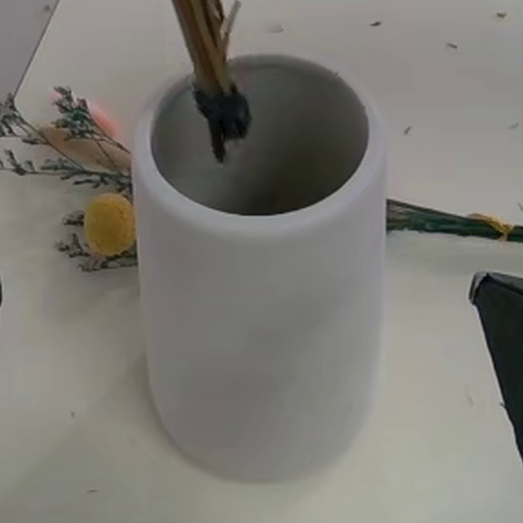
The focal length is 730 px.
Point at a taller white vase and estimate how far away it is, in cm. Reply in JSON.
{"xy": [260, 245], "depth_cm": 15.9}
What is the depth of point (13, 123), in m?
0.367
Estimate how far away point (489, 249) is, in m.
0.292
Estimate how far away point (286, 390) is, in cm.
19.9
